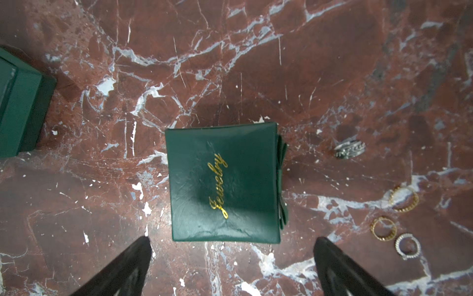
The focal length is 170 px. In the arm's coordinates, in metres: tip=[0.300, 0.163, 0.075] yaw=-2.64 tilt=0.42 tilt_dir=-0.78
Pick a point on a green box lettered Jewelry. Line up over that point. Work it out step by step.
Green box lettered Jewelry: pixel (222, 182)
Going straight down, the gripper lands at: (235, 220)
Offset right in the image: about -0.009 m
Offset up in the image: about 0.027 m
Image right, in the arm's axes = (cos(yaw), sin(yaw)) = (cos(-2.64), sin(-2.64)) = (-0.877, -0.481)
Image up, in the arm's axes = (-sin(yaw), cos(yaw)) = (0.481, -0.877)
Move = offset right * image right + offset up * image up = -0.009 * (-0.877, -0.481) + 0.027 * (0.481, -0.877) = (0.021, -0.019) m
Target = tip + move = (0.300, 0.163) + (0.021, -0.019) = (0.321, 0.144) m
Length of the move = sqrt(0.021^2 + (-0.019)^2) = 0.028 m
Lined up to begin with (within 0.02 m)? 0.028 >= 0.02, so no
